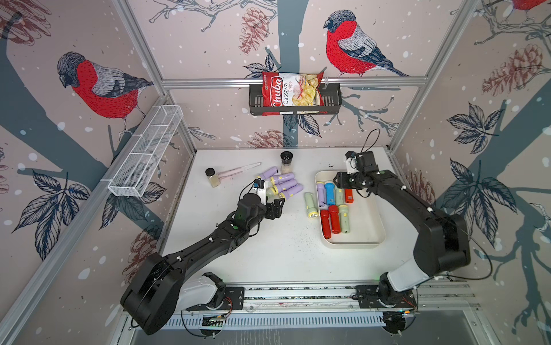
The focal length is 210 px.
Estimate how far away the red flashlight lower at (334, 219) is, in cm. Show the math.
Endpoints: (333, 205), (336, 233)
True size ~ 12.3 cm
Size in the image = sqrt((336 - 333)**2 + (233 - 205)**2) = 28 px
Depth = focal length * true size / size in the image = 210 * 12.3 / 28 = 92.2 cm
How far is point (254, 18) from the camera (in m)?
0.792
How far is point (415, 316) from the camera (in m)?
0.704
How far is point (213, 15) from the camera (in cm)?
78.3
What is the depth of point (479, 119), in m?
0.704
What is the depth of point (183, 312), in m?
0.724
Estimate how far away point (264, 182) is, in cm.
75.6
